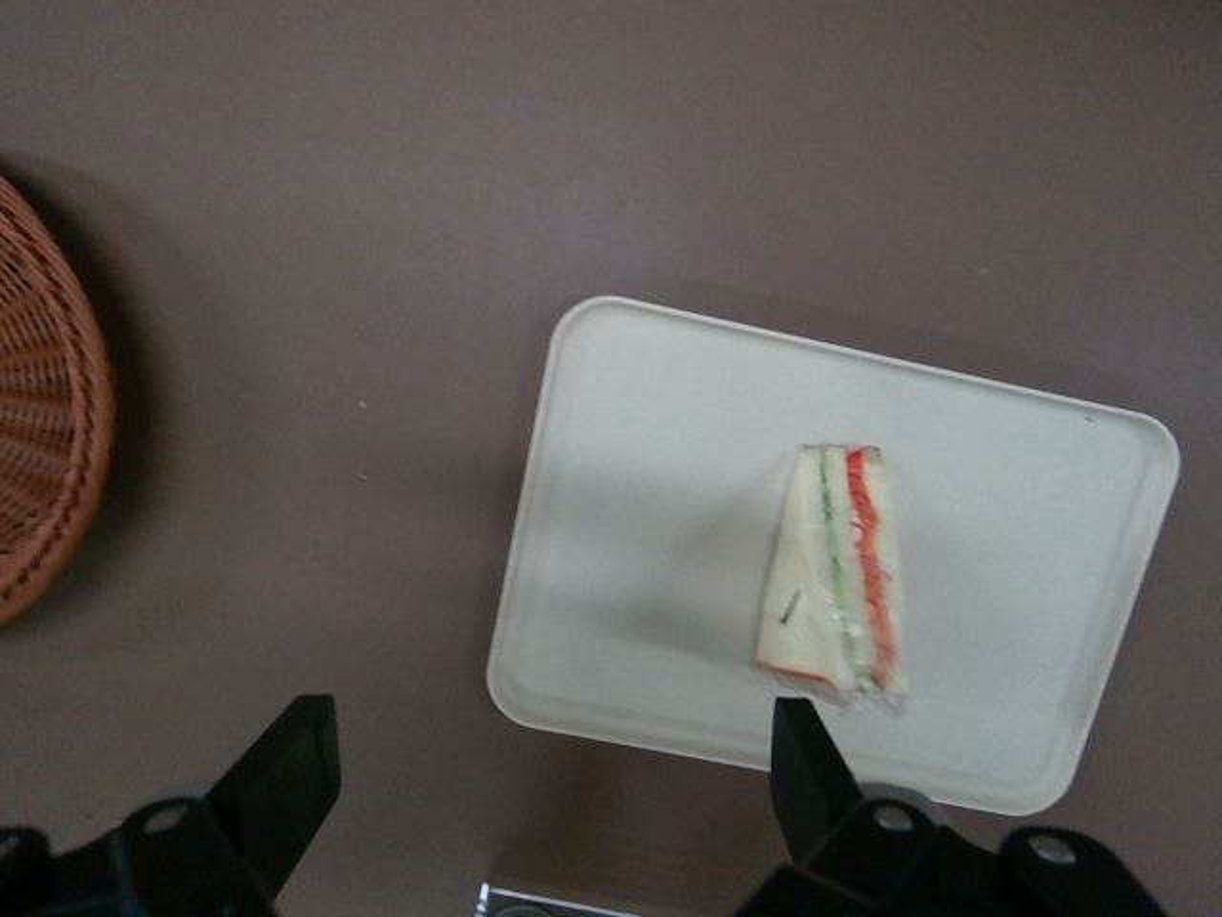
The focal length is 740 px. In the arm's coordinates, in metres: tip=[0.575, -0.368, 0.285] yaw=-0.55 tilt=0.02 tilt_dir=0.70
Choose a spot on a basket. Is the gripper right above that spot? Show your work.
Basket: at (58, 400)
Going straight down, the gripper lands at: (589, 488)
Offset right in the picture ≈ -0.296 m
Offset up in the picture ≈ 0.057 m
Picture right, in the arm's axes = (cos(yaw), sin(yaw)) = (cos(-0.55), sin(-0.55)) = (0.853, -0.523)
Picture up, in the arm's axes = (-sin(yaw), cos(yaw)) = (0.523, 0.853)
Move = offset right × picture right + offset up × picture up = -0.296 × (0.853, -0.523) + 0.057 × (0.523, 0.853) = (-0.223, 0.203) m
Goal = tip + move = (0.575, -0.368) + (-0.223, 0.203) = (0.352, -0.165) m
Length of the move = √((-0.223)² + 0.203²) = 0.302 m
Lined up (within 0.02 m)? 0.302 ≥ 0.02, so no
